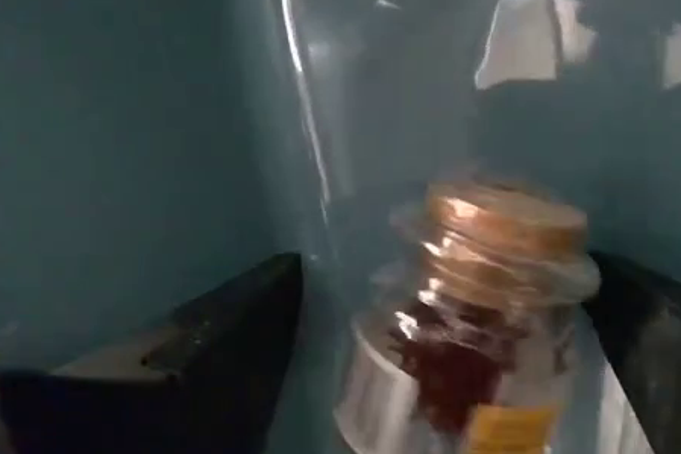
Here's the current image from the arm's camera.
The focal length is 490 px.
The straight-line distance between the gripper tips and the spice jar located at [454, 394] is 3.1 centimeters.
